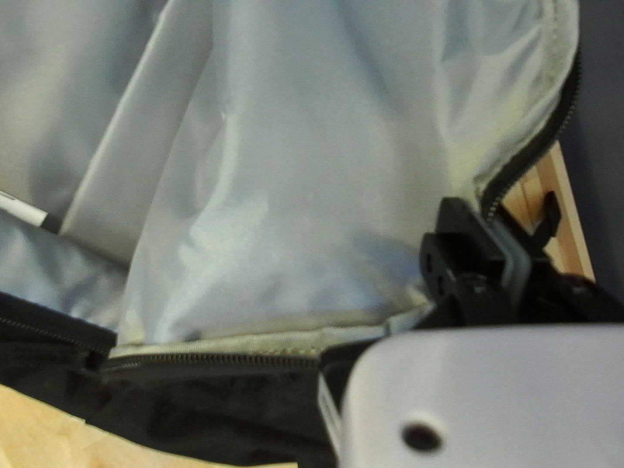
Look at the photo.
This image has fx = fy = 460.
[request] Is the surface at (345, 351) less than 0.3 m out from the lens?
[reply] Yes.
[request] For this image, is the camera closer to the surface at (0, 433) or not, when compared with the surface at (529, 153)?
[reply] No.
[request] What's the camera's distance to the surface at (96, 109)? Use meters.
[reply] 0.228 m.
[request] Nearer to camera: the surface at (131, 131), or the surface at (615, 100)?
[reply] The surface at (131, 131).
[request] Range to the surface at (138, 433)? Use meters.
[reply] 0.230 m.
[request] Find the distance between the surface at (615, 100) and the surface at (131, 131). Use meters.
[reply] 0.573 m.
[request] Say how far the surface at (529, 153) is from the surface at (96, 109). Use meters.
[reply] 0.199 m.
